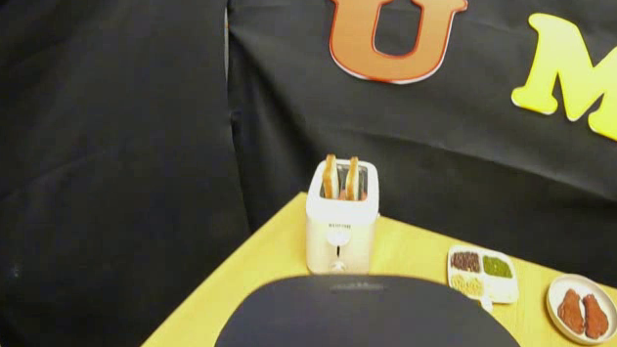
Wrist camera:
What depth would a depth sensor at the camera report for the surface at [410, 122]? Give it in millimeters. 699
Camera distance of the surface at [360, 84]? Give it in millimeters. 721
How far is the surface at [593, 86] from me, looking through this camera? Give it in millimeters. 458
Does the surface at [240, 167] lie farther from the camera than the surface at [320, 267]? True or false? True.
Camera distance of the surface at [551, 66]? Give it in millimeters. 504
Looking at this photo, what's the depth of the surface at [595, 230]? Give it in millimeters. 519
